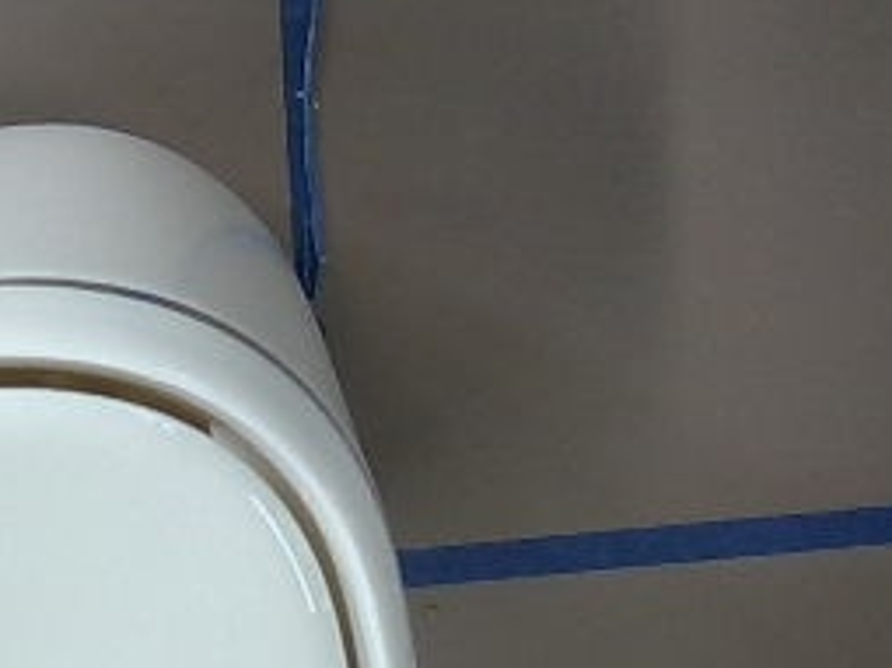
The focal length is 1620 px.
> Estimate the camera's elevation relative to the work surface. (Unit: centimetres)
31.8 cm
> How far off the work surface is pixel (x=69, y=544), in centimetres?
13.8 cm
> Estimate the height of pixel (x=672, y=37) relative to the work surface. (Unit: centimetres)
0.0 cm
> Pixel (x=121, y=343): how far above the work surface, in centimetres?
13.5 cm
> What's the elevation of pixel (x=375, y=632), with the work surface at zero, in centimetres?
13.5 cm
